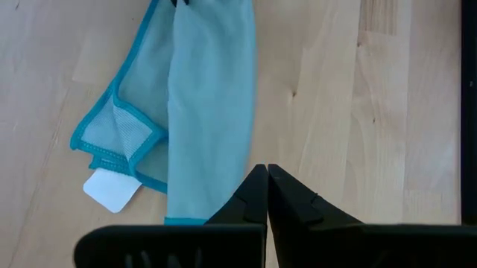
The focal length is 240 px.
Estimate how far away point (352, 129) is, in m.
0.200
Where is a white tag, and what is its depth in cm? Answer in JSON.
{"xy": [110, 189], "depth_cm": 18.5}
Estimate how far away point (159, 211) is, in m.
0.183
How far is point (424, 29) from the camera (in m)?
0.221
